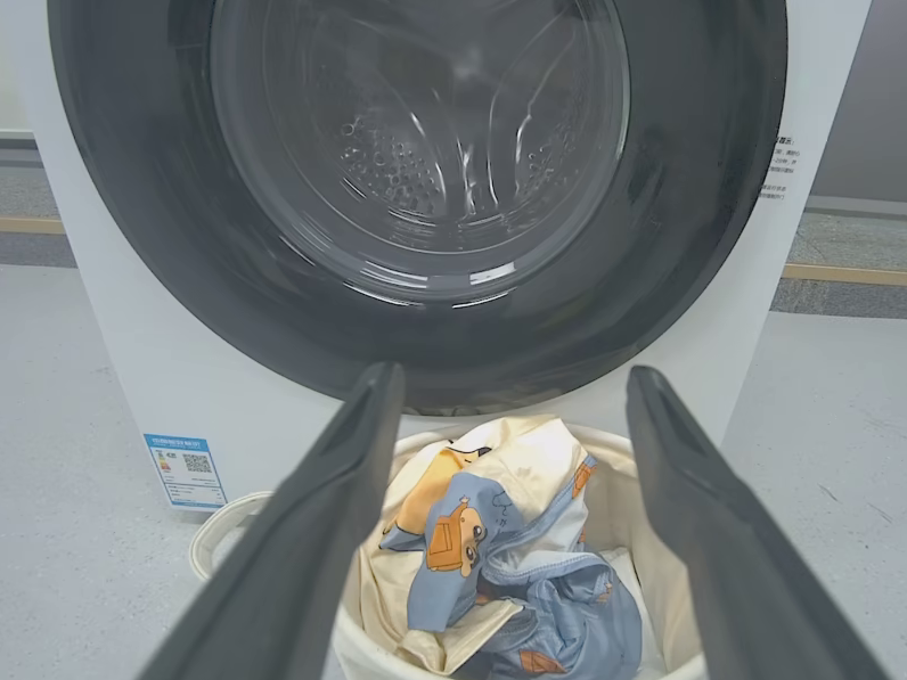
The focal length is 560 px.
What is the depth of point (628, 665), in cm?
44.4
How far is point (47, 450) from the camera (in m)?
0.749
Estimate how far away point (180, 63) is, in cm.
37.9
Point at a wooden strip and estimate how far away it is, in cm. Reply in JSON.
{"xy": [801, 271], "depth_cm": 118.4}
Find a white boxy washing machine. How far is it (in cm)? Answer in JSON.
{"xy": [431, 146], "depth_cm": 46.0}
